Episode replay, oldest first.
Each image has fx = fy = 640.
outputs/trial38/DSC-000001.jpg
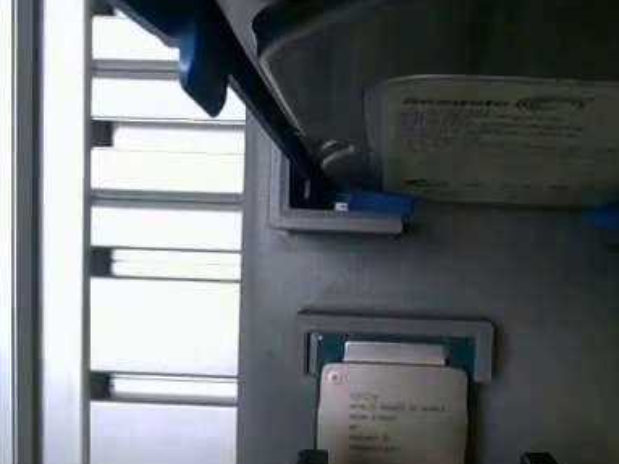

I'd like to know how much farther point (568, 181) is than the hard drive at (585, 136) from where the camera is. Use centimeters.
4.1 centimeters.
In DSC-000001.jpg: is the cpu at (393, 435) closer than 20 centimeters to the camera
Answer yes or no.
Yes.
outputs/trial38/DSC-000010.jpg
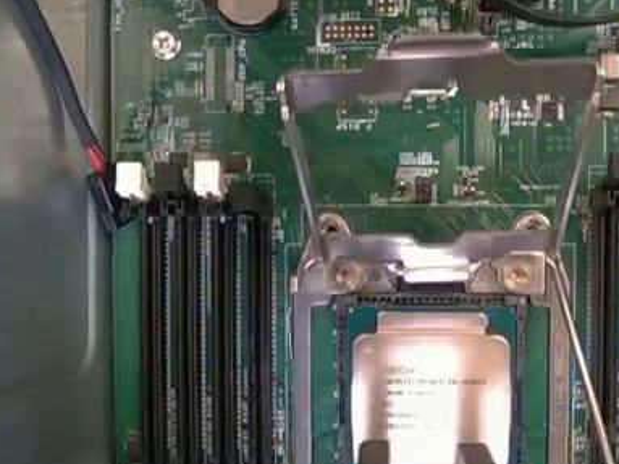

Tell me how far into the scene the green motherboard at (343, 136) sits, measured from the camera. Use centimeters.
18.2 centimeters.
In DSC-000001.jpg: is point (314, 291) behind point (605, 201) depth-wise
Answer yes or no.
Yes.
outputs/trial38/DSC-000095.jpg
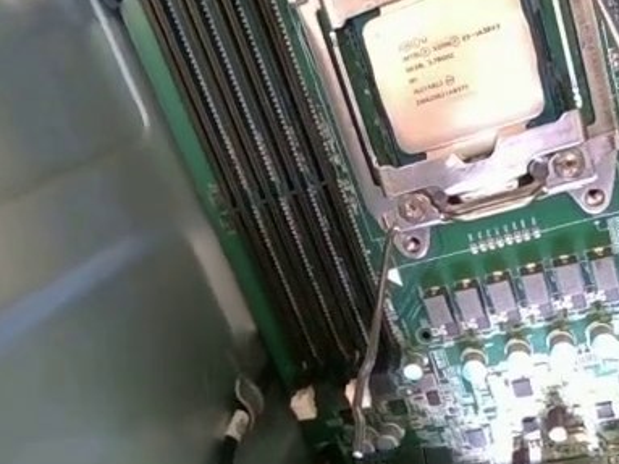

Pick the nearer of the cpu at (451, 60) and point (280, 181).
The cpu at (451, 60).
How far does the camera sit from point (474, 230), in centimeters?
19.4 centimeters.
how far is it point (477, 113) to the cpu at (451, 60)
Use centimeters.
1.6 centimeters.
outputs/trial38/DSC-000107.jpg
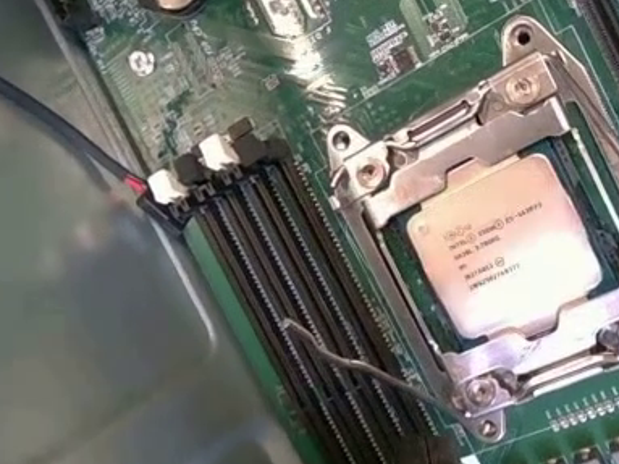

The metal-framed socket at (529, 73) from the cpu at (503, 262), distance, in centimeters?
4.9 centimeters.
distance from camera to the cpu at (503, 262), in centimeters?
16.7 centimeters.
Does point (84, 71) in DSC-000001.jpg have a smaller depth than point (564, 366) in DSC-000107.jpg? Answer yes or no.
No.
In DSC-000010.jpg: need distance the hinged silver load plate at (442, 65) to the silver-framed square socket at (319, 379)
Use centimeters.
9.7 centimeters.
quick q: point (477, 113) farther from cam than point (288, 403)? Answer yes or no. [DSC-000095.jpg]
No.
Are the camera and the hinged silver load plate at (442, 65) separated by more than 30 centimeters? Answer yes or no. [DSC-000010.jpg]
No.
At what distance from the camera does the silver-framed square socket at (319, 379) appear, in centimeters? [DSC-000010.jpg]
17.8 centimeters.
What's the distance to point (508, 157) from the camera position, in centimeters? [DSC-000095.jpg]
17.7 centimeters.
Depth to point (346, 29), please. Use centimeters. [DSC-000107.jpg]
18.4 centimeters.
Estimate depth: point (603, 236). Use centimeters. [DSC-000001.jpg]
17.9 centimeters.
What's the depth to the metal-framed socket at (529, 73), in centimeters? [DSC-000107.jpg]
16.0 centimeters.
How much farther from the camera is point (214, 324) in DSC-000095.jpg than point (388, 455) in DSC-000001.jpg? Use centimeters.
4.5 centimeters.
